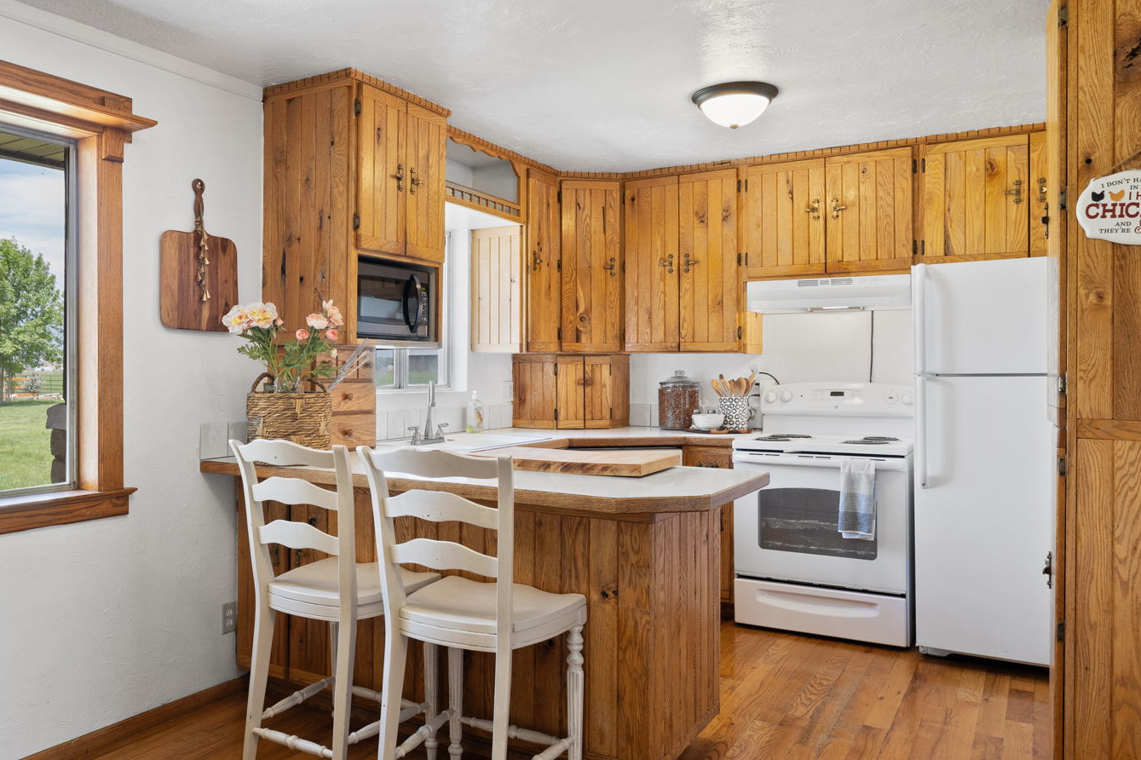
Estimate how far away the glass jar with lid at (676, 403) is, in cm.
518.8
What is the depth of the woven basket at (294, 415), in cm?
328.5
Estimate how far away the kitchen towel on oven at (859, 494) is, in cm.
405.5
